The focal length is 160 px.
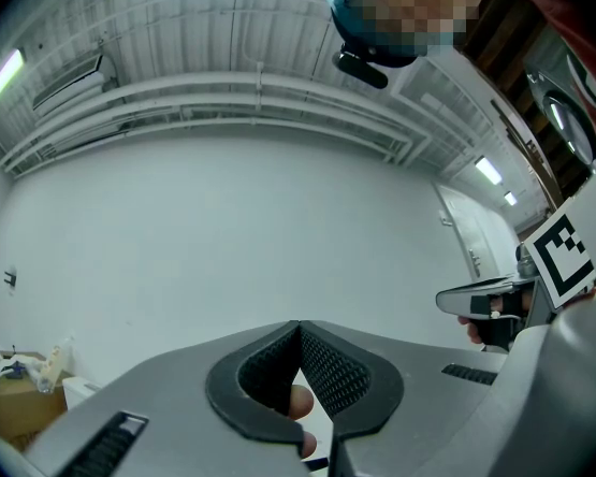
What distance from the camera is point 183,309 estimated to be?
62.1cm

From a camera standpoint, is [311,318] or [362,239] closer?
[311,318]

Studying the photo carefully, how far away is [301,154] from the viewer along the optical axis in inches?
50.44

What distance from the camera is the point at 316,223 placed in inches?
39.27

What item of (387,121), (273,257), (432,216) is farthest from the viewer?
(432,216)

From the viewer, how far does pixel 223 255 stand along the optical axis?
785 millimetres

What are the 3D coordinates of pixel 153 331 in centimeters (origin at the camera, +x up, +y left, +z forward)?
(-43.4, 67.6, 53.5)

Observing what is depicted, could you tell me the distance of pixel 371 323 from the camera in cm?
79.2

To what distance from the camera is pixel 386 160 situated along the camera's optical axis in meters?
1.576

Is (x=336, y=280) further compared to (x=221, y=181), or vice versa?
(x=221, y=181)

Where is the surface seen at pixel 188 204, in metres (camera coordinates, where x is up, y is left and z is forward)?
(0.209, 0.661, 0.859)

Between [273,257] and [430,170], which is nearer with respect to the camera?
[273,257]

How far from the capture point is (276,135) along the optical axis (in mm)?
1332

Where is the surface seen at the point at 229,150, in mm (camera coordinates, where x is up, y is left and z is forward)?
(691, 534, 1125)

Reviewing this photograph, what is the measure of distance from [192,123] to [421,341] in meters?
2.321

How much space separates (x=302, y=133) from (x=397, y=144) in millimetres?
1030

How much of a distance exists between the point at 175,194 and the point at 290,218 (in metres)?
0.756

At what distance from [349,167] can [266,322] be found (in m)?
1.373

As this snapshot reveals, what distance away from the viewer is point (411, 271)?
1020mm

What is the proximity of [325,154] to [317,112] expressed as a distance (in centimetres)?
36.7

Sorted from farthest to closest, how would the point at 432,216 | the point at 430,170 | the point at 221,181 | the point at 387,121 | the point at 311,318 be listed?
the point at 430,170
the point at 432,216
the point at 387,121
the point at 221,181
the point at 311,318

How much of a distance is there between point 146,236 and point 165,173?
0.508m

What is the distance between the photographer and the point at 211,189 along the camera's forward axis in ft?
3.076
